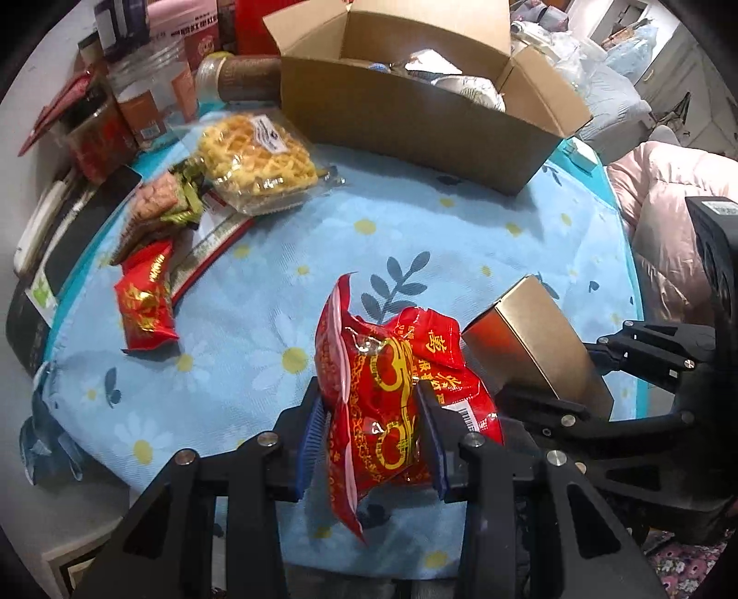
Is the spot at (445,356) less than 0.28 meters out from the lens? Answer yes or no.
yes

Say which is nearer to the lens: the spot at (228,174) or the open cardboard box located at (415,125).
the spot at (228,174)

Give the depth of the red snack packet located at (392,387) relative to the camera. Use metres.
0.101 meters

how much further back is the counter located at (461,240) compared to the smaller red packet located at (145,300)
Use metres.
0.082 meters

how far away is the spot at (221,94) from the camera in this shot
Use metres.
0.201 meters

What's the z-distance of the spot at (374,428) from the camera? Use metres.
0.095 meters

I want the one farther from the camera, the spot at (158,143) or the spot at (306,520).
the spot at (158,143)

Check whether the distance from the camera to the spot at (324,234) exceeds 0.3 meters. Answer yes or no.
no

